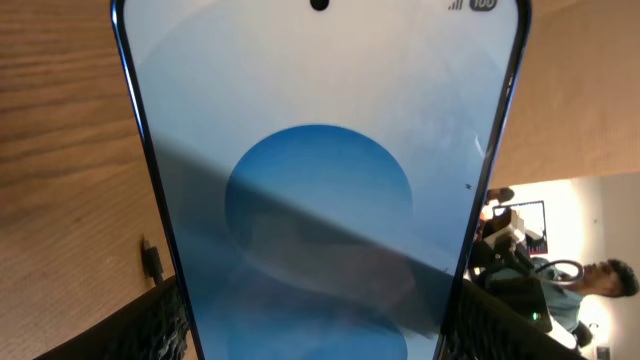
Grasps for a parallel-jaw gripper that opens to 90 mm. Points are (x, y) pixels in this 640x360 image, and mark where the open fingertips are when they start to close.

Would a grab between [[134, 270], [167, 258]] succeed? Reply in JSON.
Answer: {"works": true}

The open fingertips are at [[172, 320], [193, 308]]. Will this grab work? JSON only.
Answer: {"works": false, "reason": "misses"}

